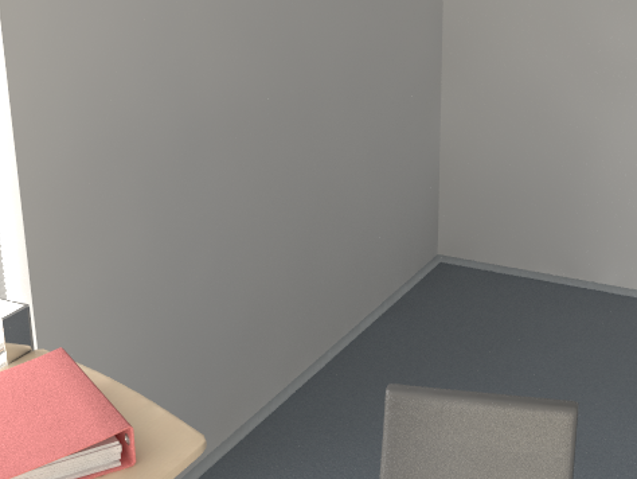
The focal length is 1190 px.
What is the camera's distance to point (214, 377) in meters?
4.61

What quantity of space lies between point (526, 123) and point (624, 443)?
1938 millimetres

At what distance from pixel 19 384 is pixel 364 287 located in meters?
3.73

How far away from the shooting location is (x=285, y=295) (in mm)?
5013

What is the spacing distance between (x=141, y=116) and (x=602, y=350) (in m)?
2.59

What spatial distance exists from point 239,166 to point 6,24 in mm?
1344

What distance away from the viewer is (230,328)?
4659 millimetres

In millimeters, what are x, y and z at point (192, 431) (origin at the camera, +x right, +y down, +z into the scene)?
(-205, 316, 2006)

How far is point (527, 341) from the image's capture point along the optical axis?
5561 millimetres

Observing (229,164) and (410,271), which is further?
(410,271)

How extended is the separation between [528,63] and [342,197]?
129 cm

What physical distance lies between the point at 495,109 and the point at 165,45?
250 centimetres

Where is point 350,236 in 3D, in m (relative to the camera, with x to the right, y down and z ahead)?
(0.15, -0.02, 5.48)

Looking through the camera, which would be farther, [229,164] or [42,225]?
[229,164]

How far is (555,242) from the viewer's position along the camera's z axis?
6146 mm

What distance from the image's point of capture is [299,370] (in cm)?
524

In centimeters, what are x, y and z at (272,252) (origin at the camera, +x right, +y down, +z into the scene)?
(-18, 5, 485)

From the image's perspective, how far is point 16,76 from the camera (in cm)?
341

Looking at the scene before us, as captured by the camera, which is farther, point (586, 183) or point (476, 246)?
point (476, 246)

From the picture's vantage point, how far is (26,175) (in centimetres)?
350

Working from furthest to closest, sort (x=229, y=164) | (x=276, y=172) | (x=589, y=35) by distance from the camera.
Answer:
(x=589, y=35), (x=276, y=172), (x=229, y=164)

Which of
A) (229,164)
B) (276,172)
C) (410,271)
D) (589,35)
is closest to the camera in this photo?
(229,164)

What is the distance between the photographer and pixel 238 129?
4.47 meters
